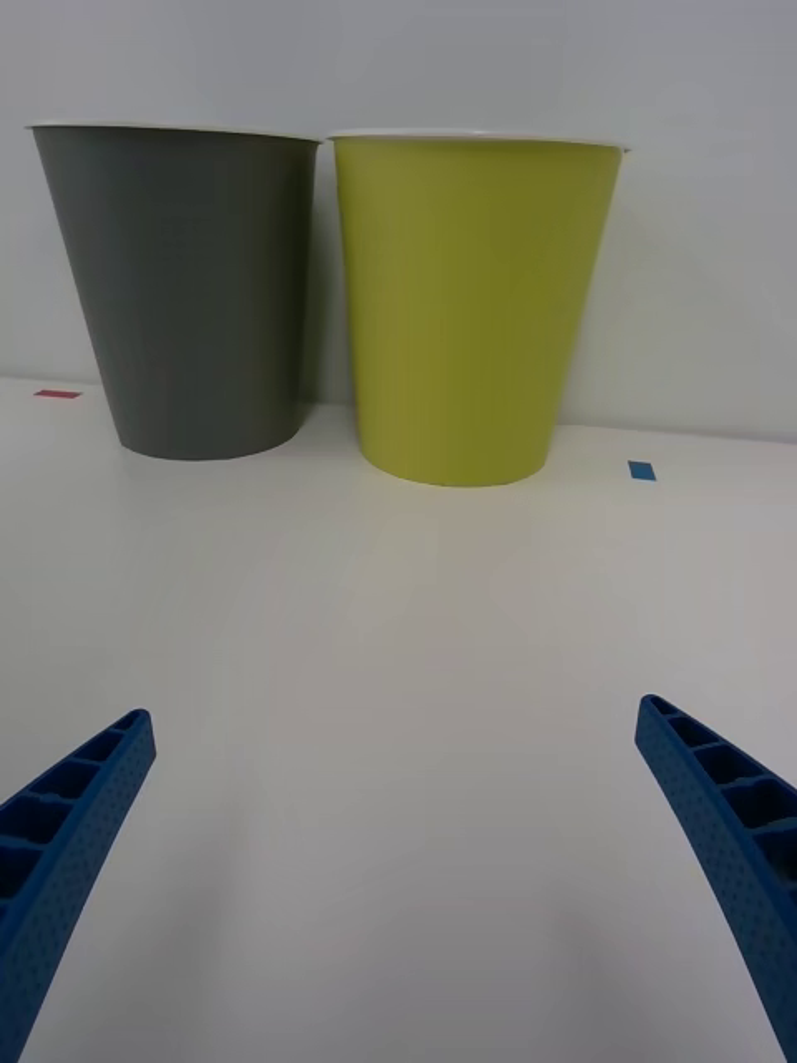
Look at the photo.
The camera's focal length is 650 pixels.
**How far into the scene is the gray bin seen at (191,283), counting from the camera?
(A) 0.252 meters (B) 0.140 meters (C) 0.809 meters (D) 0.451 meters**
D

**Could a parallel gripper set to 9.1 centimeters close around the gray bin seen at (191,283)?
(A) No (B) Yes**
A

